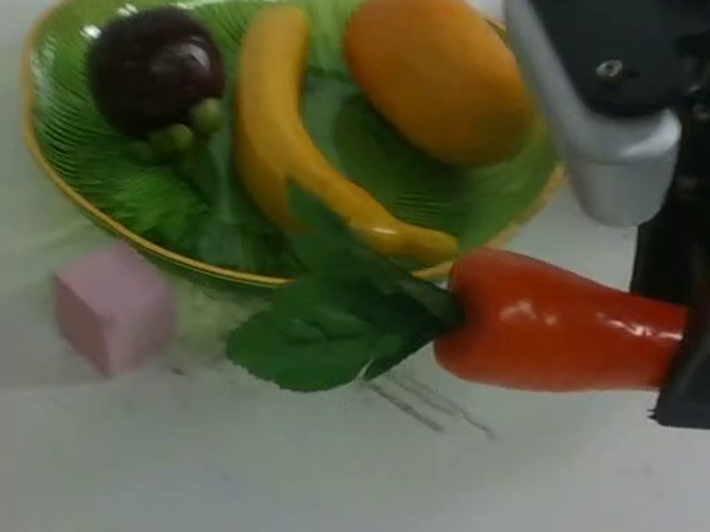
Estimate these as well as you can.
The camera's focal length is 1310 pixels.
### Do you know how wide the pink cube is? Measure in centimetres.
4.8

